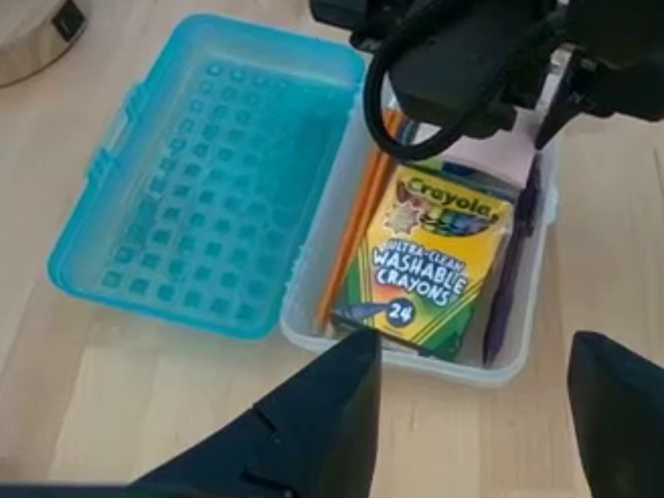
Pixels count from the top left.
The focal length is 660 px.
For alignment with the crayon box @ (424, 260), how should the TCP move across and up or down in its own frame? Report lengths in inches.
Shift 0.3 in to the left and 2.8 in down.
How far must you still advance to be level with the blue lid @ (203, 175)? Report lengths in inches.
12.8 in forward.
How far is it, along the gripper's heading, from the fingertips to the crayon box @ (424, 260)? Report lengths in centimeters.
23.9 cm forward.
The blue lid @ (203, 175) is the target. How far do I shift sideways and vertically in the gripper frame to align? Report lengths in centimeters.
The sideways and vertical offset from the gripper's axis to the blue lid @ (203, 175) is 15.3 cm to the left and 4.4 cm down.
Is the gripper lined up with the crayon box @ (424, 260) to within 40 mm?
no
